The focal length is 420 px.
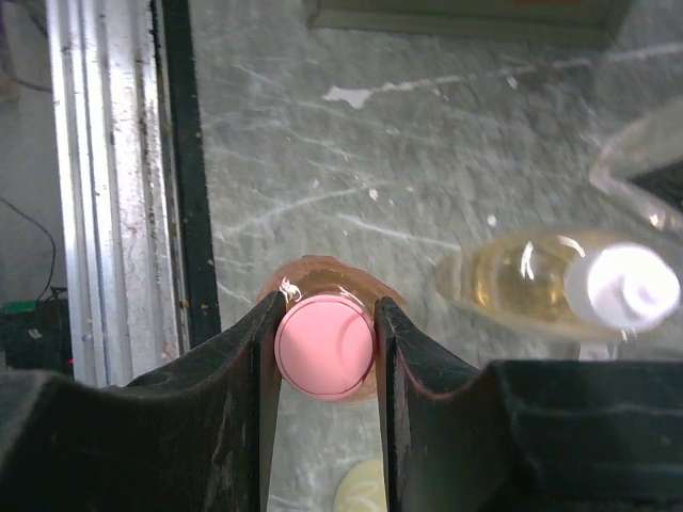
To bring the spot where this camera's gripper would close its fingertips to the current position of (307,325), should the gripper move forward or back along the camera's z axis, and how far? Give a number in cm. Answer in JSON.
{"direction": "back", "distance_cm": 3.0}

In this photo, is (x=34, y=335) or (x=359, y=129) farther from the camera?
(x=34, y=335)

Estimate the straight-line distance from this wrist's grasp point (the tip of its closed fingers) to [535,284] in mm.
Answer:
86

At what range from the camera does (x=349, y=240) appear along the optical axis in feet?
1.092

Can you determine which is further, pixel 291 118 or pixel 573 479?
pixel 291 118

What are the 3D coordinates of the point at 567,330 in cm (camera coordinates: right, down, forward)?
(9.3, 3.3, 17.9)

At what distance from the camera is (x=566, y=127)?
0.328 meters

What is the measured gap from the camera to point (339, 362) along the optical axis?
120 millimetres

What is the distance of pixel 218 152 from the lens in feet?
1.121

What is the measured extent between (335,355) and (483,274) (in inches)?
3.94

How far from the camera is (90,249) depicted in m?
0.343

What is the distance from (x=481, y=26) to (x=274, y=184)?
0.207 metres

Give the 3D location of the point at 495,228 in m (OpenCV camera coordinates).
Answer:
(0.114, -0.019, 0.327)

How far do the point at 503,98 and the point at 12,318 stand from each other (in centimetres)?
90.2

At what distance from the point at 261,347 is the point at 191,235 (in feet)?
0.944

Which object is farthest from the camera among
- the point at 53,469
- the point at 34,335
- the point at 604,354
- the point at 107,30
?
the point at 34,335

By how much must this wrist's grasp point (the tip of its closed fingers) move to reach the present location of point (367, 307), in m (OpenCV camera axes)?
(0.009, 0.001, -0.014)

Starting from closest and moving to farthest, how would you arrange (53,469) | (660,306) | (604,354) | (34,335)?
1. (53,469)
2. (660,306)
3. (604,354)
4. (34,335)

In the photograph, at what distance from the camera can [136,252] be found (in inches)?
13.47

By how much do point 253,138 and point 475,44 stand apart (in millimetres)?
194

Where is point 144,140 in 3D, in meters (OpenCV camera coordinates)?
(-0.172, -0.095, 0.350)

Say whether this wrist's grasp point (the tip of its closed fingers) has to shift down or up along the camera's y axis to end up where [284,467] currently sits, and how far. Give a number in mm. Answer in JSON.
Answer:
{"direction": "down", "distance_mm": 152}

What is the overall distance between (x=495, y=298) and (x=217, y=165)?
0.249m

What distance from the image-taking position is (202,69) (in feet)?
1.135

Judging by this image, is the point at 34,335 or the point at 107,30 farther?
the point at 34,335

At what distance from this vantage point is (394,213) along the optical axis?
0.332 m

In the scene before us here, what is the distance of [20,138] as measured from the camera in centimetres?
106.7
